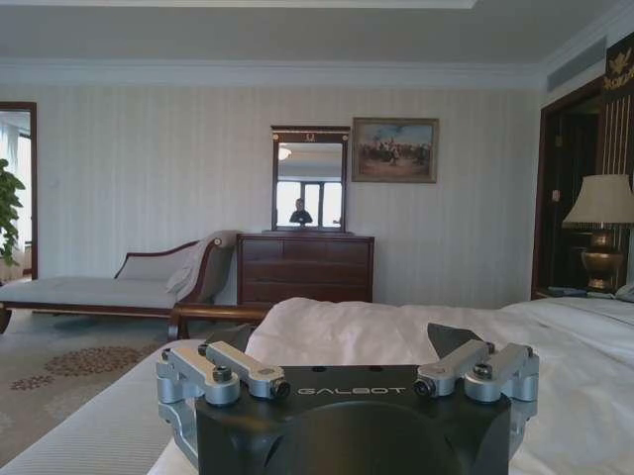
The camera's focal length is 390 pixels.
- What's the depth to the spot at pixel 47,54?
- roughly 3.39 metres
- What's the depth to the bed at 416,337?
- roughly 1.25 metres
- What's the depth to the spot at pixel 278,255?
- roughly 3.22 metres
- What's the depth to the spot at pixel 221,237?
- roughly 3.01 metres
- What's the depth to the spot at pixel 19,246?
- roughly 4.57 metres
